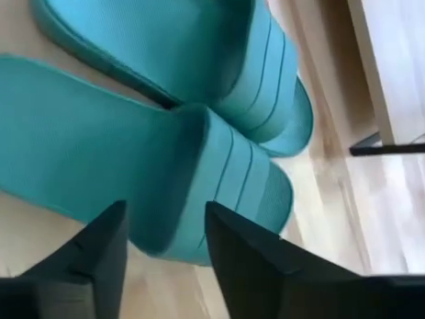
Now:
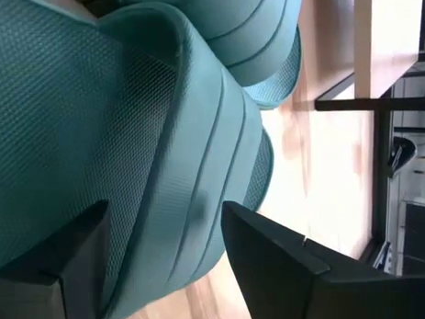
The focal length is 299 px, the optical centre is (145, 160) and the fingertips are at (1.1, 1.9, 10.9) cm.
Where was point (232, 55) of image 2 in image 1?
[248, 124]
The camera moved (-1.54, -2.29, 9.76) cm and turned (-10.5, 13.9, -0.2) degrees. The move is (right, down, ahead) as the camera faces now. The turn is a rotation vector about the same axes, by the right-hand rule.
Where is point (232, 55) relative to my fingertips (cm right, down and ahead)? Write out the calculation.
Same point in image 1: (248, 124)
Lens distortion: small
With the camera's turn undone = (248, 124) rotated by (10.5, -13.9, 0.2) degrees = (174, 70)
Parallax in x = 174 − 232 = -58 px
Pixels from centre = 174 − 145 = 29 px
Depth = (focal length × move right − pixels from centre × move ahead) ÷ parallax = (299 × (-1.54) − 29 × 9.76) ÷ (-58) = (-460.46 − 283.04) ÷ (-58) = -743.5 ÷ (-58) = 12.8 cm
Right of the camera = (x − centre x) × depth ÷ focal length = (232 − 145) × 12.8 ÷ 299 = 3.7 cm
Down from the camera = (y − centre y) × depth ÷ focal length = (55 − 160) × 12.8 ÷ 299 = -4.5 cm
Offset = (right, down, depth) − fingertips = (3.7, -4.5, 12.8) − (1.1, 1.9, 10.9) = (2.6, -6.4, 1.9) cm
If I closed now, would that point be between the fingertips? no
